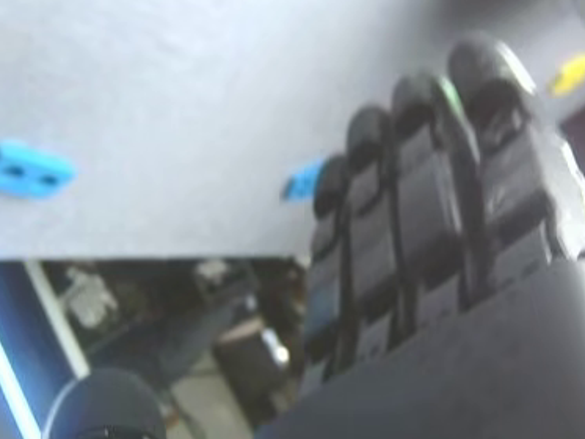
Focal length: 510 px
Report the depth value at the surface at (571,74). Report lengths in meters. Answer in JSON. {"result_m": 0.613}
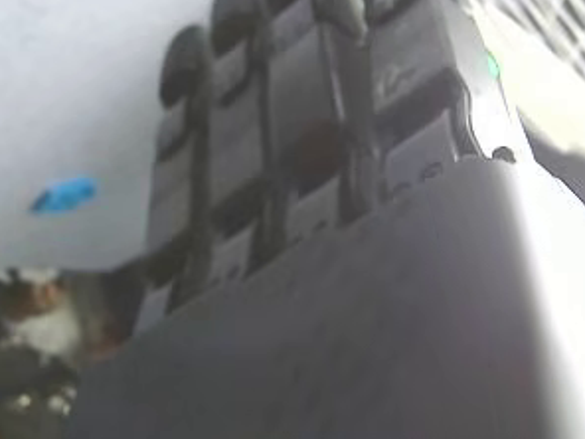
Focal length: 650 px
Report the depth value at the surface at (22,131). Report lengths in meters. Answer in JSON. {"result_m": 0.371}
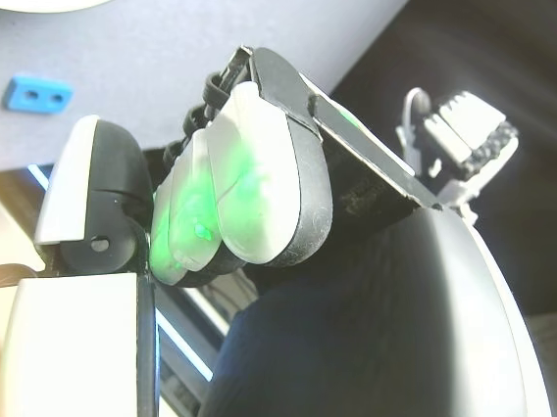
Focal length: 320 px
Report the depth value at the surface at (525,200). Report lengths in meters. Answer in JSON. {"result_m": 0.760}
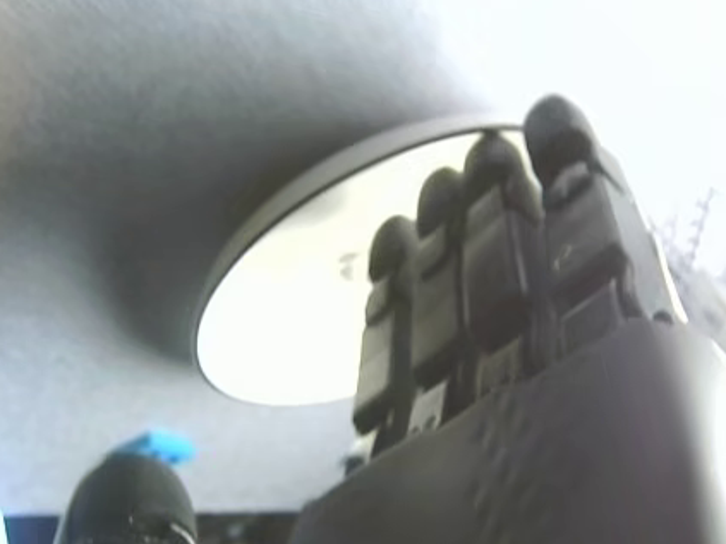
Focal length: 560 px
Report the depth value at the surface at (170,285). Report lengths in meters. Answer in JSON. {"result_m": 0.225}
